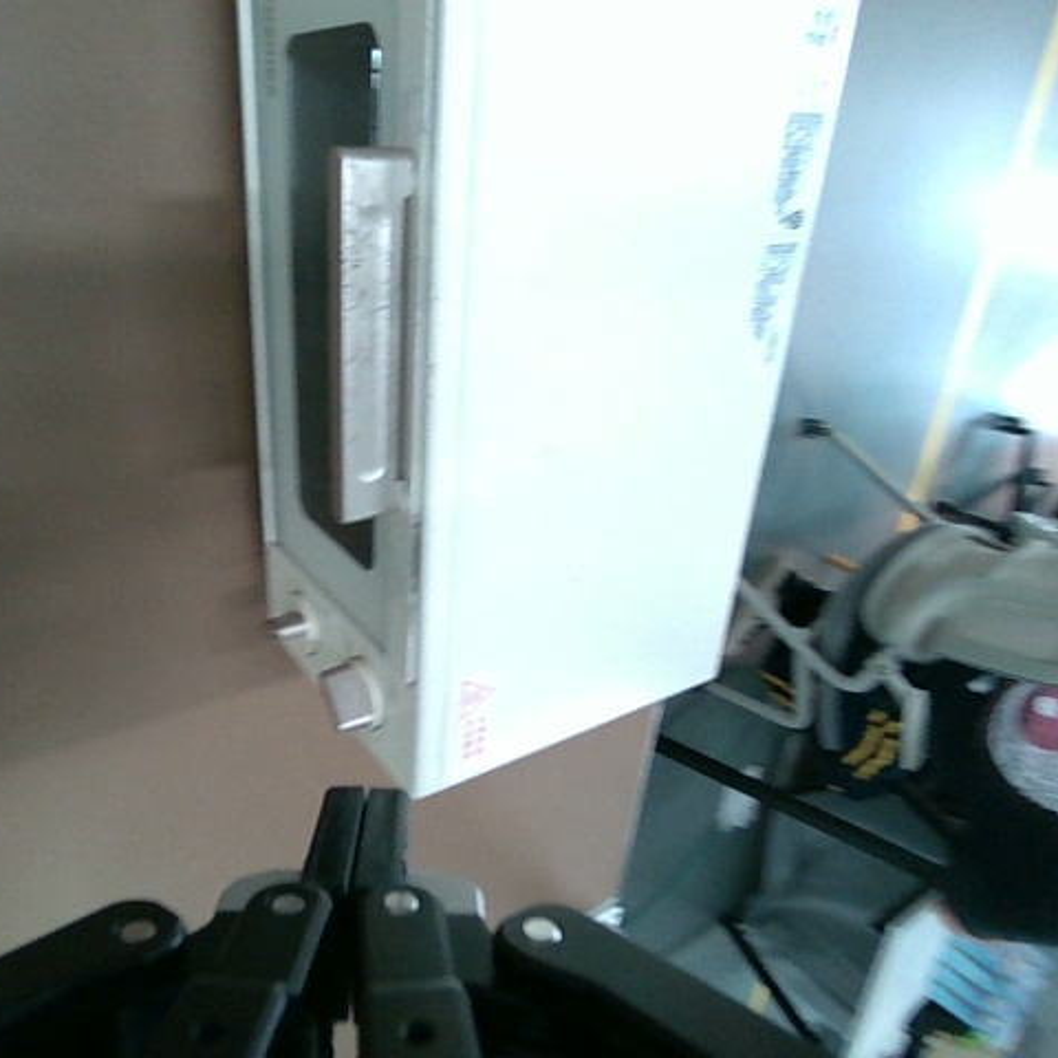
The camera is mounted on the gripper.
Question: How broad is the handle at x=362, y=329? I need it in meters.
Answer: 0.027 m

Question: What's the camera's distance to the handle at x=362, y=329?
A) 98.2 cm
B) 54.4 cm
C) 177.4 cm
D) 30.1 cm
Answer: D)

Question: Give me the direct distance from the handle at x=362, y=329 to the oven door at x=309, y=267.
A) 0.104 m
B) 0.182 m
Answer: A)

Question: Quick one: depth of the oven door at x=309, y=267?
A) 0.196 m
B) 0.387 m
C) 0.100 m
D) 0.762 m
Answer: B)

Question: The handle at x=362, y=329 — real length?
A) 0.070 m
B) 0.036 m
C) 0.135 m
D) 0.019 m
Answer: C)

